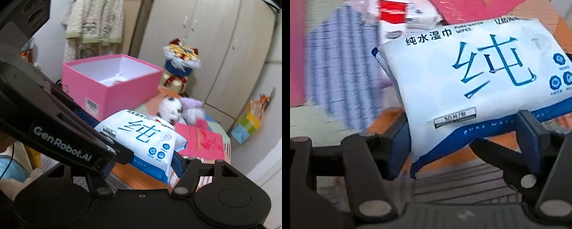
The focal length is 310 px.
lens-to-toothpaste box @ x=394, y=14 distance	31.3 cm.
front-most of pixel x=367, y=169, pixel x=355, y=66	Pixel x=367, y=169.
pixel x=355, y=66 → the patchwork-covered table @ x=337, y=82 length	2.6 cm.
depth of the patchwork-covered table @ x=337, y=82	28.6 cm.
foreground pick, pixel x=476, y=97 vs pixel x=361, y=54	Pixel x=476, y=97.
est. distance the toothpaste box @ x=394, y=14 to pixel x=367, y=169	25.9 cm.
